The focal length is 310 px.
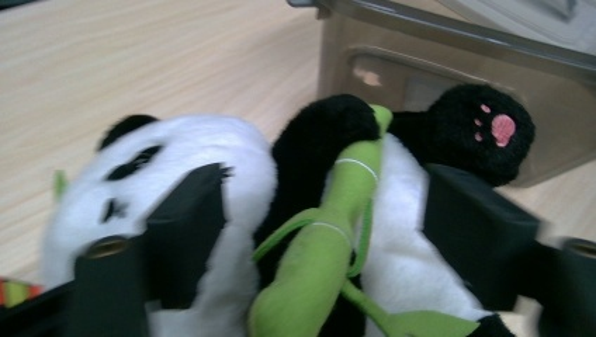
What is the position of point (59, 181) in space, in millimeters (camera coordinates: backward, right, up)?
(-226, -178, -10)

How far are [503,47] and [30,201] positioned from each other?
0.310m

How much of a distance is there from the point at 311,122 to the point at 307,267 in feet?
0.219

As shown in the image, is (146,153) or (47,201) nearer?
(146,153)

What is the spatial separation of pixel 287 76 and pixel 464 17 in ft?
0.807

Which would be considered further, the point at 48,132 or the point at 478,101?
the point at 48,132

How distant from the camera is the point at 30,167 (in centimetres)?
23.0

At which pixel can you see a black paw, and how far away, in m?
[485, 129], 0.125 m

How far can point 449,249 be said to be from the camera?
0.079 meters

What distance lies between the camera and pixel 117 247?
6.2 centimetres

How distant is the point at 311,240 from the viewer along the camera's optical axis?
8.1 cm

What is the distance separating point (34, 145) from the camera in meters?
0.240

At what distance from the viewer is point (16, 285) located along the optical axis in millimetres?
184

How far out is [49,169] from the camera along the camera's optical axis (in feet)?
0.759

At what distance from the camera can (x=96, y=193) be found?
0.123m

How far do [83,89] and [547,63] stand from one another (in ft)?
1.100

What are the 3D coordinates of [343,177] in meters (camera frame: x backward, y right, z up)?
(-0.108, 0.016, -0.003)

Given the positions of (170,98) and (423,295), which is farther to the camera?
(170,98)
